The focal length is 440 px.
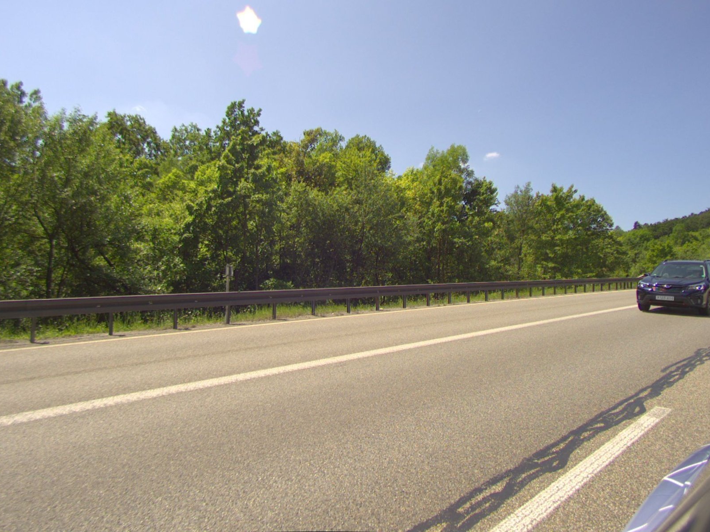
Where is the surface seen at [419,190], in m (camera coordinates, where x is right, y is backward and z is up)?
(4.28, -30.06, 4.90)

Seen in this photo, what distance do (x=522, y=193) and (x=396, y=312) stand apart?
3083cm

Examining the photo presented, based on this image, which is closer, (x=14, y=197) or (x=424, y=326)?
(x=424, y=326)

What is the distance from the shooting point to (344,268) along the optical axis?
26.7 m

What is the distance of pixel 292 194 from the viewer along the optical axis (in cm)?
2271

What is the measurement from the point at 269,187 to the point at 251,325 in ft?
33.8

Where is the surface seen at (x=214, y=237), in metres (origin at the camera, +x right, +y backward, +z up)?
(-6.45, -19.84, 1.26)

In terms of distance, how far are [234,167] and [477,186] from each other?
66.6 ft

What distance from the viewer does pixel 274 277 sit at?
2391 centimetres

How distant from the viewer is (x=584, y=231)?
45.0 meters

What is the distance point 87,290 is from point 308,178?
14.0 m

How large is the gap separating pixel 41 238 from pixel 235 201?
7.73 metres

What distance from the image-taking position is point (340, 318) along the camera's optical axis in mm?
11394

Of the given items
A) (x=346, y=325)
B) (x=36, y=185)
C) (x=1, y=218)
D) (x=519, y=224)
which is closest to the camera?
(x=346, y=325)

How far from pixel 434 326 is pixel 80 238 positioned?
11.2 m

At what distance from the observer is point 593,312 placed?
45.4ft

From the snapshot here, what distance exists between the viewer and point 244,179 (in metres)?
19.1

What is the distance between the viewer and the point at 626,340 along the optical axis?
8.95 metres

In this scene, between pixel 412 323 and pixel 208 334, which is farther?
pixel 412 323

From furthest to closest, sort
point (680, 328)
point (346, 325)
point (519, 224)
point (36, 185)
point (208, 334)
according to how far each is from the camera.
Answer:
point (519, 224) → point (36, 185) → point (680, 328) → point (346, 325) → point (208, 334)

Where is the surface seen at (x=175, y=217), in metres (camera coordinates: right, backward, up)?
(-7.74, -18.49, 2.03)

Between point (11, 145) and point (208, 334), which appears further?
point (11, 145)

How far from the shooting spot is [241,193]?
17.0 meters
